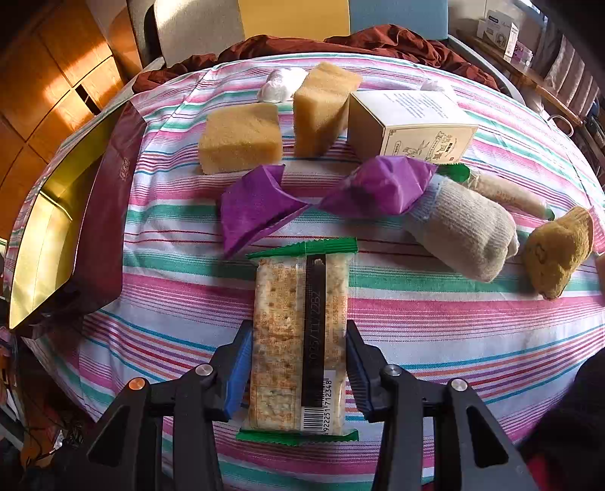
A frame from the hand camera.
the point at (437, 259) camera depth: 14 cm
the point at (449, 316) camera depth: 12 cm
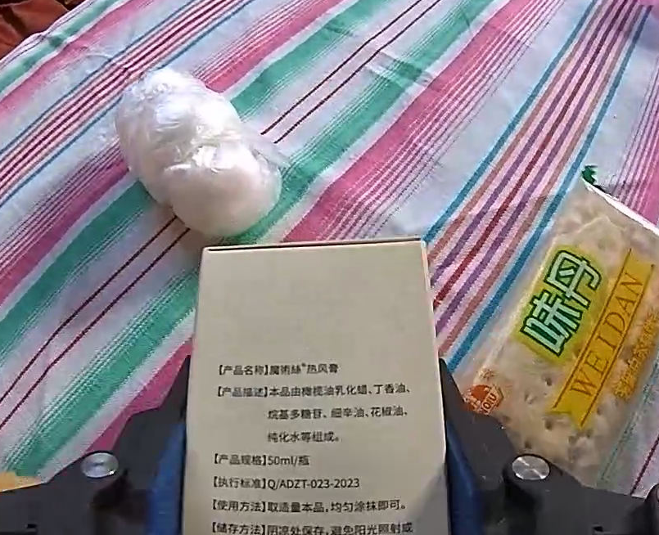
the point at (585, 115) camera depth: 19 cm
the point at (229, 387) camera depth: 9 cm
